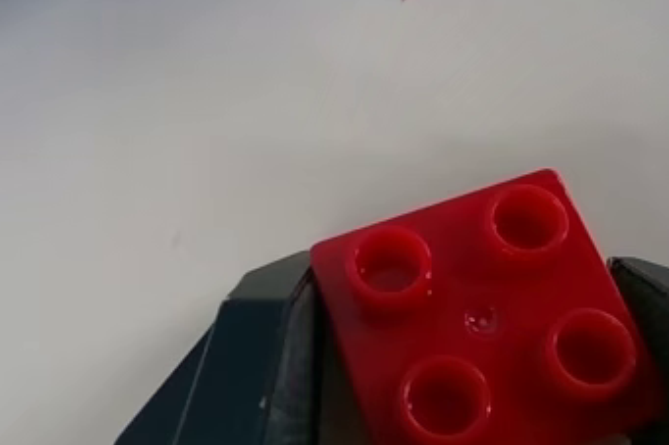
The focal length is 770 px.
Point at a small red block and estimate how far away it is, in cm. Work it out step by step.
Position in the image: (483, 342)
Endpoints: (354, 392), (613, 279)
Apparent size = sqrt((613 - 354)^2 + (392 - 279)^2) = 283 px
Actual size ≈ 3.3 cm
Distance from the camera = focal length * actual size / apparent size = 770 * 3.3 / 283 = 9.0 cm
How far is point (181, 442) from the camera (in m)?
0.066
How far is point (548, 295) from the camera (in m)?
0.089
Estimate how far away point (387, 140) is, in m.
0.110
